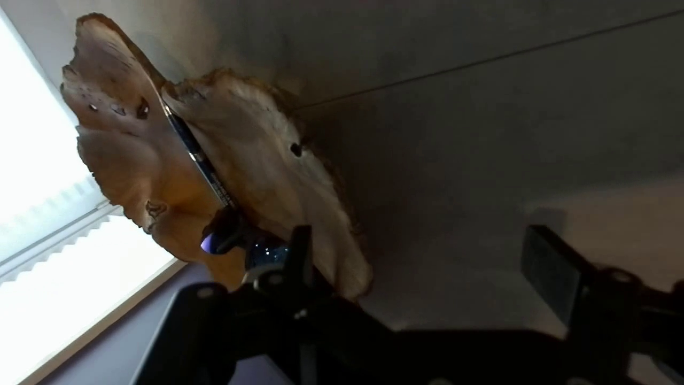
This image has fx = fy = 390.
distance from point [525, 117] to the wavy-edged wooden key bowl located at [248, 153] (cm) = 19.9
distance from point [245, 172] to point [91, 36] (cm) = 13.9
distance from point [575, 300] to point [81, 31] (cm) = 31.9
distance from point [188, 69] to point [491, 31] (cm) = 23.5
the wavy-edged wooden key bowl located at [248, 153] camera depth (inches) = 12.1
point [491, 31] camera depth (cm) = 18.9
